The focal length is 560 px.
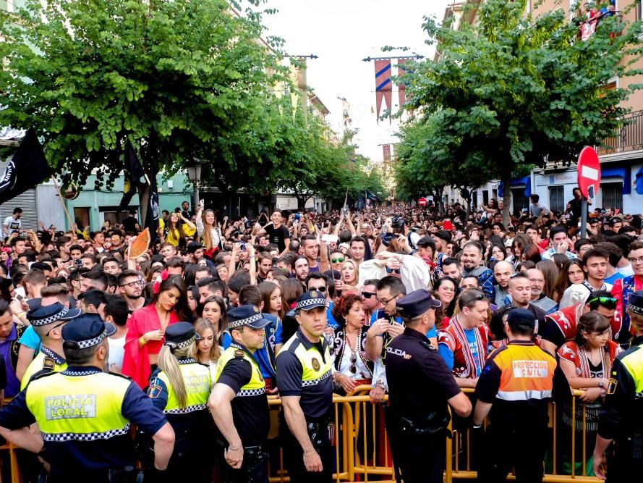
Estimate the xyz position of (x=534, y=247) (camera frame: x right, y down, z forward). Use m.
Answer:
(2.98, 0.08, 7.91)

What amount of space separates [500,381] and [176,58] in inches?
395

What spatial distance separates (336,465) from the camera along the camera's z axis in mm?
4601

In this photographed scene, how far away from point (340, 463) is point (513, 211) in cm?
2663

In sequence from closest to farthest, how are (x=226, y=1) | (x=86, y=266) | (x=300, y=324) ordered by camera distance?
(x=300, y=324) < (x=86, y=266) < (x=226, y=1)

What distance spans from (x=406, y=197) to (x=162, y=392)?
5363cm

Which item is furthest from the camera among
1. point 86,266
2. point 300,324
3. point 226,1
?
point 226,1

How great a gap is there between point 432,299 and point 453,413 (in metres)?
0.95

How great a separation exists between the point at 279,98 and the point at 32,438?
1348 cm

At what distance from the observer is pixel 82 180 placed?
45.9ft

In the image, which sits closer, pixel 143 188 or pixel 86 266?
pixel 86 266

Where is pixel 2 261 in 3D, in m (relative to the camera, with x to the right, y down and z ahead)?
(-5.51, 0.35, 9.54)

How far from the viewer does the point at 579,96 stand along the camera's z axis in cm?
1129

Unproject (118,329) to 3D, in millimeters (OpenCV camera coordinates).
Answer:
(-1844, 801, 5032)

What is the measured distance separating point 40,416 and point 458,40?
471 inches

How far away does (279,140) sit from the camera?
1833cm

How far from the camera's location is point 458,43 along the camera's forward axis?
12702mm

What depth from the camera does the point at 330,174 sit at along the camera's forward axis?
109ft

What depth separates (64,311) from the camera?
4.03 metres

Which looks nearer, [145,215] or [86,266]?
[86,266]

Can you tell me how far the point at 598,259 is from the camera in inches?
235

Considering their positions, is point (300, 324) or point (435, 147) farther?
point (435, 147)

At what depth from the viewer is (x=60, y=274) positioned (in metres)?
7.38
